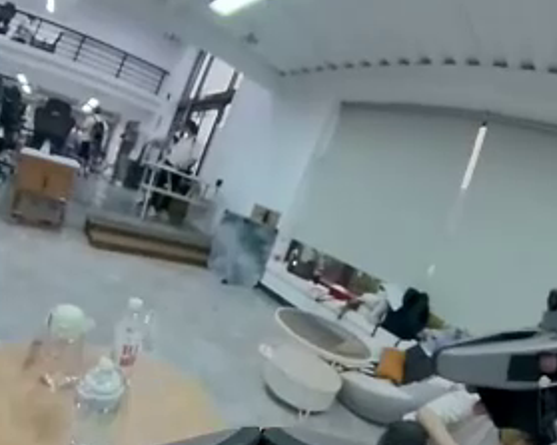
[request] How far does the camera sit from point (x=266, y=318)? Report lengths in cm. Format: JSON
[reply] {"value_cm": 274.9}
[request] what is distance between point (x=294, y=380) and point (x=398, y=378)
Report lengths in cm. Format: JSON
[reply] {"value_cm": 86.6}
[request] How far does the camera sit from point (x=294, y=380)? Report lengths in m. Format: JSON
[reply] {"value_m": 1.428}
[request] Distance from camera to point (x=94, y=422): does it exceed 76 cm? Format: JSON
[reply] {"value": false}
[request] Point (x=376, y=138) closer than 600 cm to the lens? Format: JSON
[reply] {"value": true}
